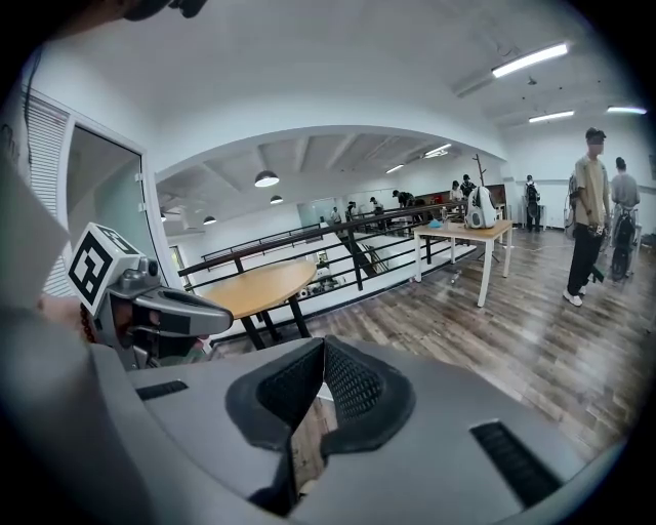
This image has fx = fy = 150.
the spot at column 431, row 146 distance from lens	401cm
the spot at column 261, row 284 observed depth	106cm
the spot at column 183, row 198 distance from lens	381cm
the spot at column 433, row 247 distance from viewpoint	255cm
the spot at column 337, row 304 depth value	186cm
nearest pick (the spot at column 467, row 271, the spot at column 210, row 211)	the spot at column 467, row 271
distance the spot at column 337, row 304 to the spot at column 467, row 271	203cm
